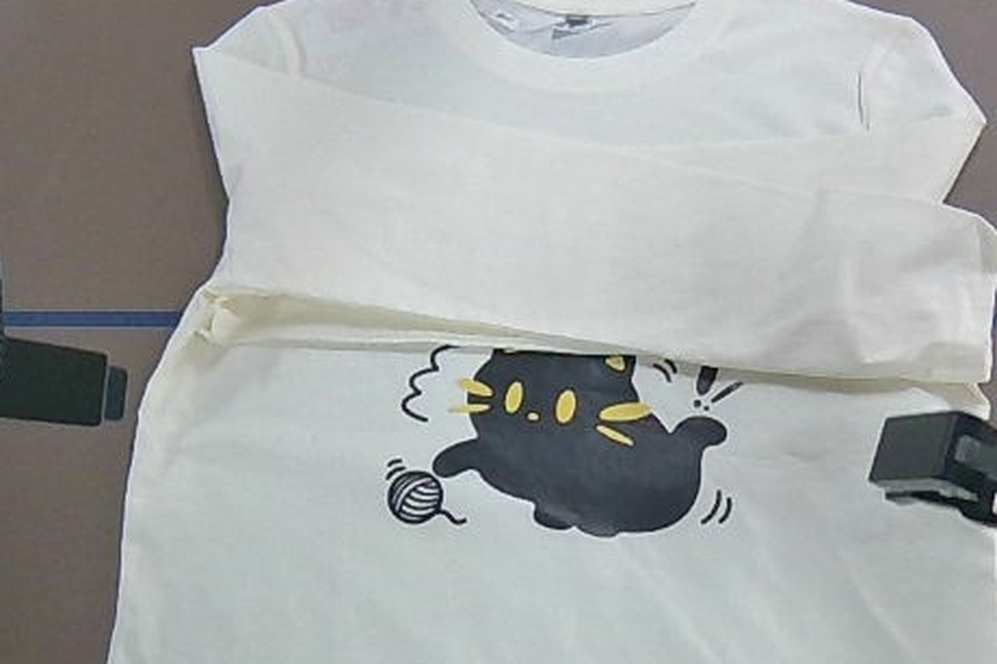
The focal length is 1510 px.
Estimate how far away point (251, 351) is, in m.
0.888
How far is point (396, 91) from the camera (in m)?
0.945
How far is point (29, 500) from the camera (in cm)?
85.5
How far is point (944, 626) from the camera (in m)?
0.831
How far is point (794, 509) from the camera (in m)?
0.851
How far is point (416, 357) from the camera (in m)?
0.885
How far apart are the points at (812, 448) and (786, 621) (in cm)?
10.3
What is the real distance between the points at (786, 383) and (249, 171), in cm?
34.2
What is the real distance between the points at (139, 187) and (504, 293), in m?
0.241
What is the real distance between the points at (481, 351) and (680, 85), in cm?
22.1
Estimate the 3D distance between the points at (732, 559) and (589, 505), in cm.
8.6
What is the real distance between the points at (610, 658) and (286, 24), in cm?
46.5
